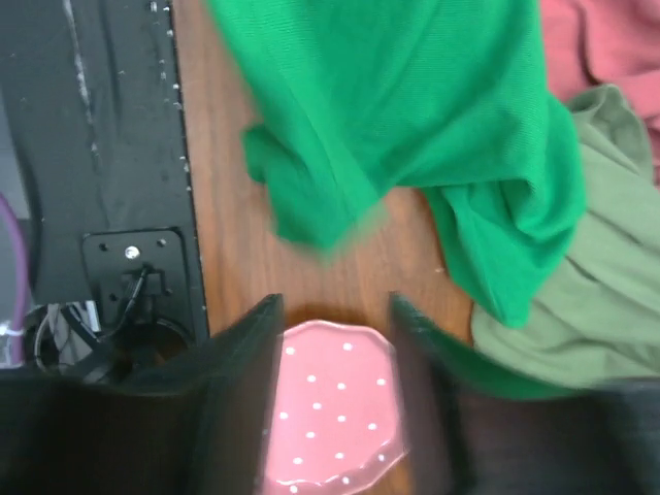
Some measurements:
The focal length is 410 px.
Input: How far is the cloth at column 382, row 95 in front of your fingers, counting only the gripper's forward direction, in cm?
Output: Close to 19.6 centimetres.
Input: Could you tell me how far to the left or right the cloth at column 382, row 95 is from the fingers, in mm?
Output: Estimate: 33 millimetres right.
